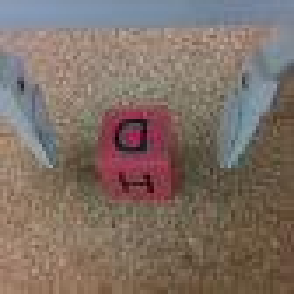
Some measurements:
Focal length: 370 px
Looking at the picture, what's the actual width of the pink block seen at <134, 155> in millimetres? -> 34
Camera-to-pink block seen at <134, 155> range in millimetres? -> 167
